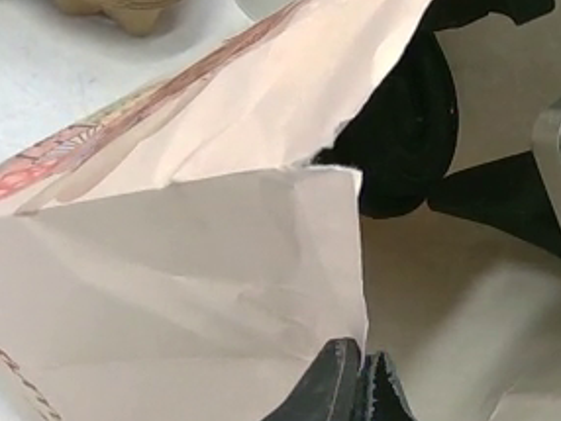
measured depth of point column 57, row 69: 50 centimeters
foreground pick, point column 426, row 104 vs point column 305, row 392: point column 305, row 392
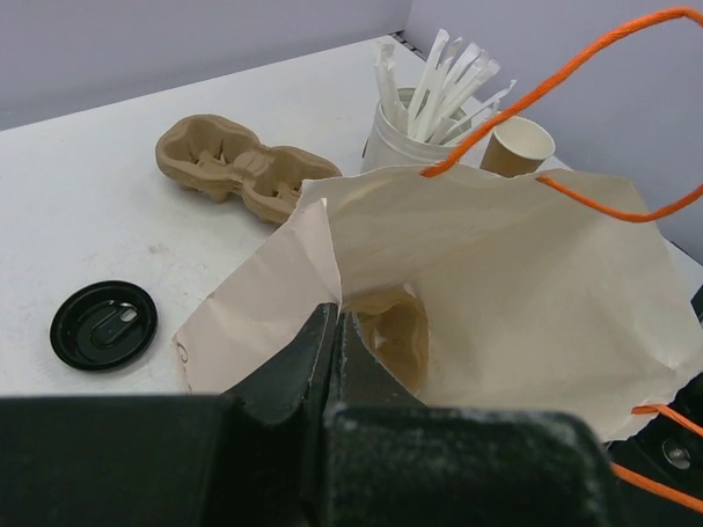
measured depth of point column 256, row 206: 50 centimeters
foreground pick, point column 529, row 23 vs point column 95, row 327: point column 95, row 327
